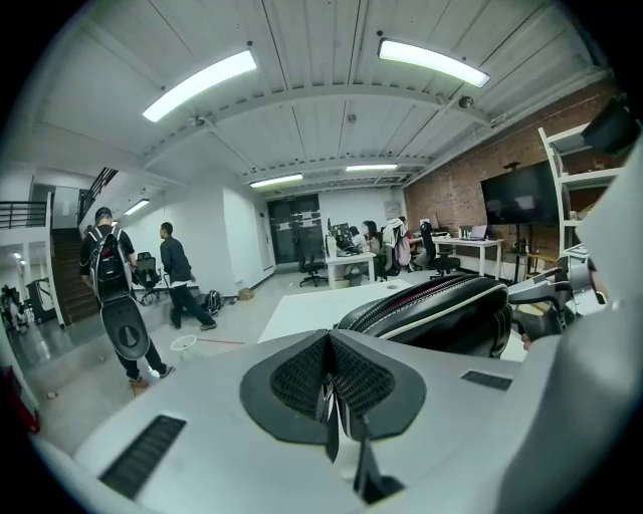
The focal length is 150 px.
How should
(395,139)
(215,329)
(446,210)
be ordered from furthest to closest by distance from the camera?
(446,210), (395,139), (215,329)

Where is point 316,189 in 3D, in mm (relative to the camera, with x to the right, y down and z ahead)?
(-251, -2045, 4360)

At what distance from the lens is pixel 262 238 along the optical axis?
4.327 metres

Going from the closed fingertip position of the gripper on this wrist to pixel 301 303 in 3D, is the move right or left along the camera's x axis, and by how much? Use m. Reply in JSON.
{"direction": "left", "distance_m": 0.106}

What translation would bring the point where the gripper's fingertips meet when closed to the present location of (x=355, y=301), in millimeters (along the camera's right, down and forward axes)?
(107, 120, 455)

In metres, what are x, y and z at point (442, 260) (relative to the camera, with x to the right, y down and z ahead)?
(1.916, 0.062, 2.128)

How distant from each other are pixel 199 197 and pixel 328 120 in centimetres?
294.5

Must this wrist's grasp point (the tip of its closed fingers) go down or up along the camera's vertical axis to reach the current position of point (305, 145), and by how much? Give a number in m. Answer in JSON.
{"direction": "up", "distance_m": 2.204}

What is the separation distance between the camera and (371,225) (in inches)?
85.62

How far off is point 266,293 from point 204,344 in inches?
69.06

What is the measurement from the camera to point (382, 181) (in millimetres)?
4366

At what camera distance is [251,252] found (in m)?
3.641

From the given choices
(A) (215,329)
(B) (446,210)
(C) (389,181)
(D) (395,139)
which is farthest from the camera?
(C) (389,181)

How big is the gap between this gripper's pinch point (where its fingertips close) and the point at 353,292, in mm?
569

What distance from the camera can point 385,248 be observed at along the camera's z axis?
211.5cm

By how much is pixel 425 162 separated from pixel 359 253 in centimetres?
346.8

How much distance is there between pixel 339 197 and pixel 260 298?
360.1 cm

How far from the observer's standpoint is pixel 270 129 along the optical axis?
6.250 feet

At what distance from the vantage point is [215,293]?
7.837ft

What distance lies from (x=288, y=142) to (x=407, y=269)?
150.42 inches

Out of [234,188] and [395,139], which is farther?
[234,188]

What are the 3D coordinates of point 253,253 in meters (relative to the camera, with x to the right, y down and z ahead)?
(-1.853, -0.084, 3.718)

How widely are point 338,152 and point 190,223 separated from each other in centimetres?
357.6

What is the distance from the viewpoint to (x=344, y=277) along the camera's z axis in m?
2.282

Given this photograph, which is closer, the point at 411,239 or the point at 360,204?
the point at 411,239

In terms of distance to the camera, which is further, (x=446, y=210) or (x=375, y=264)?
(x=446, y=210)

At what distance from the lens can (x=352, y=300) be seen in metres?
0.580
